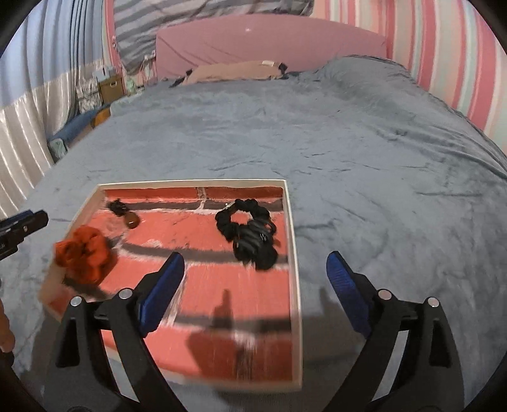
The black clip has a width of four centimetres.
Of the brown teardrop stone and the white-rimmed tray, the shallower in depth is the white-rimmed tray.
